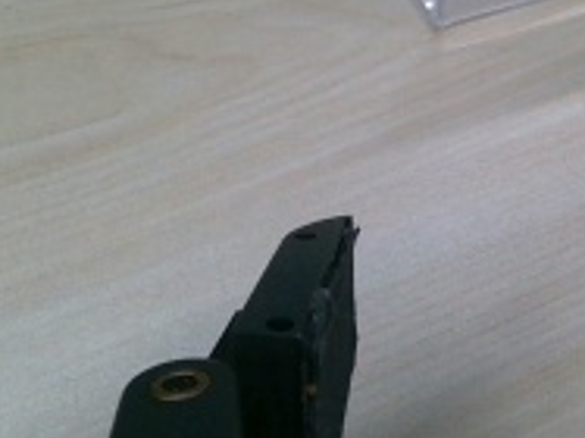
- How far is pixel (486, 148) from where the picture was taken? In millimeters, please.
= 159
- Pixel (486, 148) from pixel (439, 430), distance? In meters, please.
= 0.07
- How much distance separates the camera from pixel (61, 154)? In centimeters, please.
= 17
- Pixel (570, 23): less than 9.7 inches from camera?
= Yes.
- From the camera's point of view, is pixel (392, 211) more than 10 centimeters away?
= Yes.
